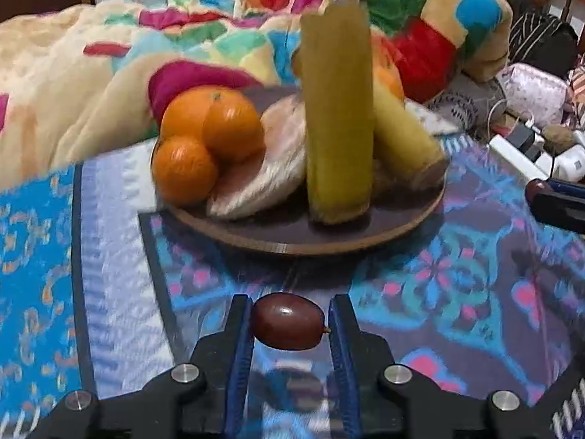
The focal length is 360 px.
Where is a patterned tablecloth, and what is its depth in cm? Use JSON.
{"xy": [1, 248], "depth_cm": 17.9}
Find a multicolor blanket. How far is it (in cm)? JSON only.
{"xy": [59, 73], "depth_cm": 40.6}
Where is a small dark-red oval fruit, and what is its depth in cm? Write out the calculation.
Position in the image: (288, 322)
Opposite edges: (289, 292), (289, 351)
Apparent span = 351 - 292 = 59 px
Real span ≈ 2.0 cm
Distance = focal length × real span / apparent span = 360 × 2.0 / 59 = 12.2 cm
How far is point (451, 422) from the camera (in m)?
0.060
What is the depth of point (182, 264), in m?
0.183
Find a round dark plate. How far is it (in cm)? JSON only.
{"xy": [398, 230], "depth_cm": 17.4}
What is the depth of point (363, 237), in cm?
18.1
